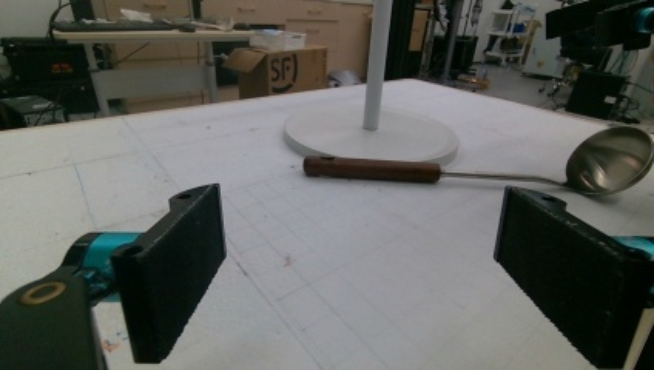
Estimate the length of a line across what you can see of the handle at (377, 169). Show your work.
True size: about 12.2 cm
Endpoints: (304, 165), (439, 173)
Apparent size = sqrt((439 - 304)^2 + (173 - 165)^2) = 135 px
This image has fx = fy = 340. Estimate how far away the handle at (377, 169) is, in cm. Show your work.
Depth = focal length * true size / apparent size = 340 * 12.2 / 135 = 30.7 cm
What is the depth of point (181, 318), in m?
0.076
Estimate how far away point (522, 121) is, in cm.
53.0
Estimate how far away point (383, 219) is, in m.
0.249
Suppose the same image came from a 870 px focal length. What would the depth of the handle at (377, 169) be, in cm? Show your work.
Depth = focal length * true size / apparent size = 870 * 12.2 / 135 = 78.6 cm
